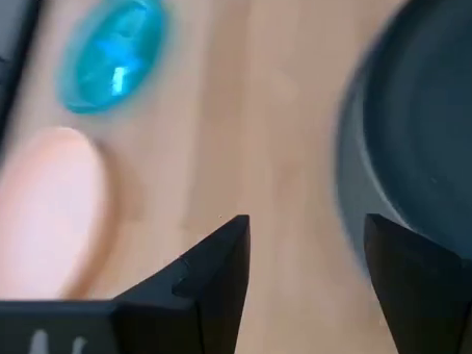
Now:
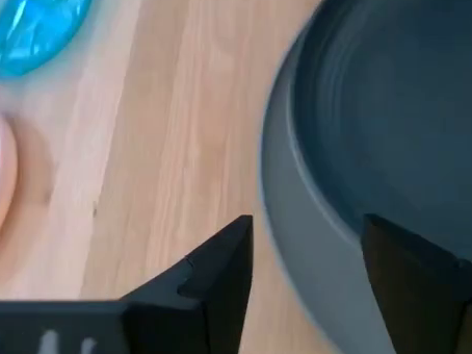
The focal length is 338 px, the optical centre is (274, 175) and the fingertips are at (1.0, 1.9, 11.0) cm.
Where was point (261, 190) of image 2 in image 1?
[337, 199]
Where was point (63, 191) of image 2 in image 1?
[153, 209]
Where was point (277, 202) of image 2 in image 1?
[351, 209]
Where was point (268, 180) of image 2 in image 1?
[344, 194]
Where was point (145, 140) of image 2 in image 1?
[221, 164]
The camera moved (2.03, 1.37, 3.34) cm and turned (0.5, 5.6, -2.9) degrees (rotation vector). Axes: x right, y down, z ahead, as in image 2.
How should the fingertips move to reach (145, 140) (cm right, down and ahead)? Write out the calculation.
Same point in image 1: (221, 164)
Lens distortion: small
Corrected for the turn = (221, 164) rotated by (-0.5, -5.6, 2.9) degrees = (187, 163)
Parallax in x = 187 - 145 = 42 px
Pixels from centre = 187 - 274 = -87 px
Depth = (focal length × move right - pixels from centre × move ahead) / parallax = (338 × 2.03 - (-87) × 3.34) / 42 = (686.14 - (-290.58)) / 42 = 976.72 / 42 = 23.3 cm
Right of the camera = (x - centre x) × depth / focal length = (145 - 274) × 23.3 / 338 = -8.9 cm
Down from the camera = (y - centre y) × depth / focal length = (140 - 175) × 23.3 / 338 = -2.4 cm
From the fingertips = (right, down, depth) - fingertips = (-8.9, -2.4, 23.3) - (1.0, 1.9, 11.0) = (-9.9, -4.3, 12.3) cm
Between the fingers? no
